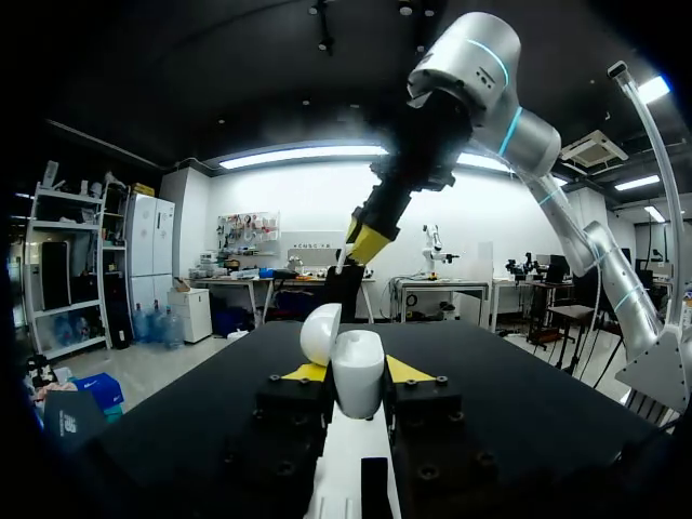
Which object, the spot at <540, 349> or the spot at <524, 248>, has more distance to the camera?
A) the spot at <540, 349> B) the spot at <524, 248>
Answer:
B) the spot at <524, 248>
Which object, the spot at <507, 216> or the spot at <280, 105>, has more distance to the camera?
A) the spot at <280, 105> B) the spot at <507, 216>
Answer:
B) the spot at <507, 216>
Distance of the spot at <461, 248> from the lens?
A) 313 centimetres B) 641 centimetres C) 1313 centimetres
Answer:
A) 313 centimetres
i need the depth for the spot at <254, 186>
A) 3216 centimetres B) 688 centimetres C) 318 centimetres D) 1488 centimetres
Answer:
C) 318 centimetres
